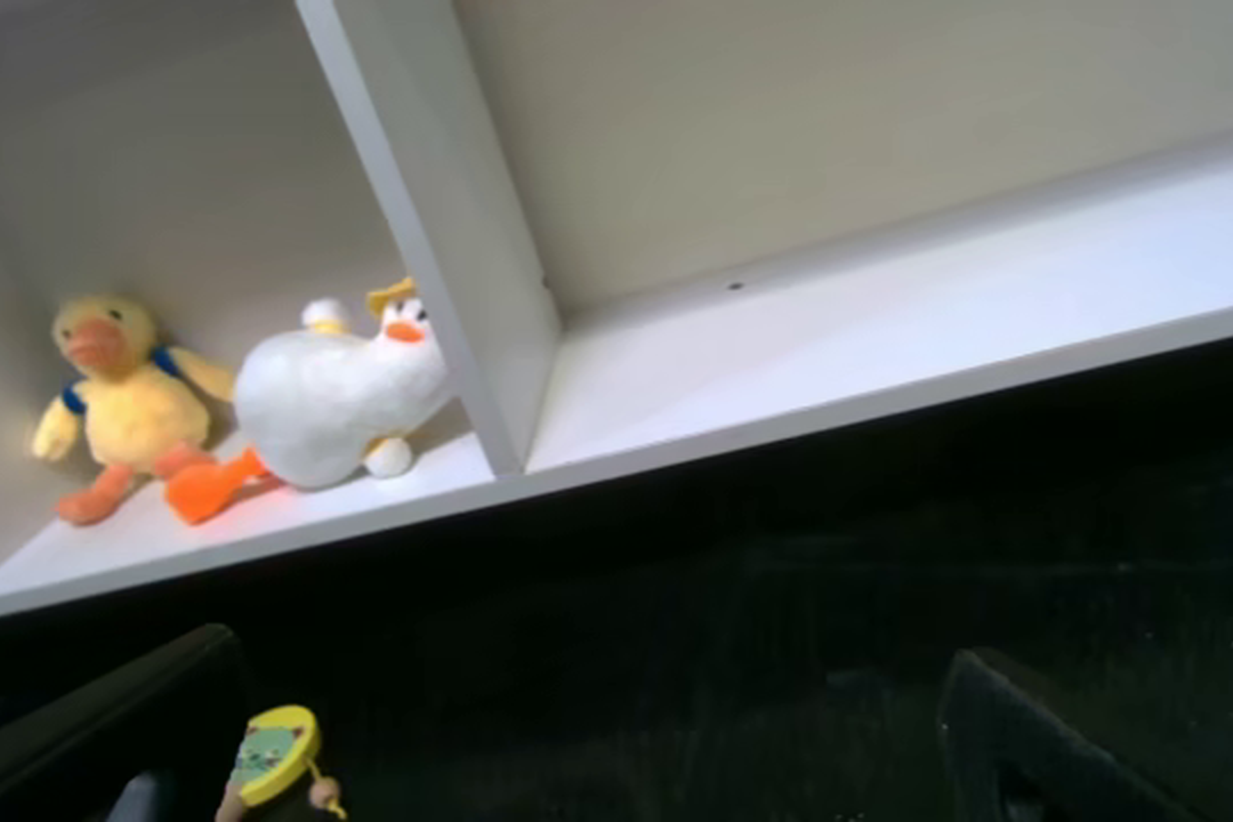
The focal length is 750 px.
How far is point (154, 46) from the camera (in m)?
0.390
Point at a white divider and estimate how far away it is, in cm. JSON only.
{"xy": [387, 42], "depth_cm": 28.1}
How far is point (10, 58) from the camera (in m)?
0.394
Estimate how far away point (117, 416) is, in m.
0.428
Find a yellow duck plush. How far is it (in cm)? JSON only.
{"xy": [142, 414], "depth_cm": 43.1}
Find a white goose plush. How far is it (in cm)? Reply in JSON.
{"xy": [336, 396], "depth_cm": 33.8}
